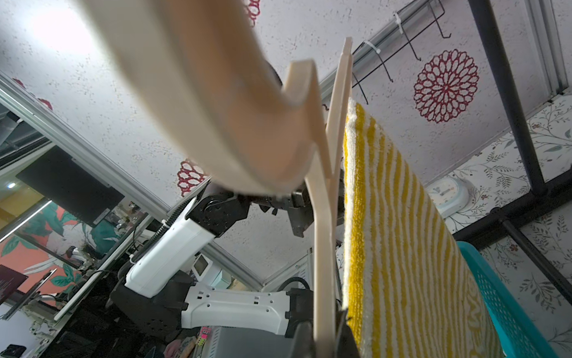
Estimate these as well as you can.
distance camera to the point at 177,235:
41.5 centimetres.
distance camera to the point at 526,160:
42.2 centimetres.
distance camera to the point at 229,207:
40.2 centimetres.
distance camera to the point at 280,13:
60.9 centimetres.
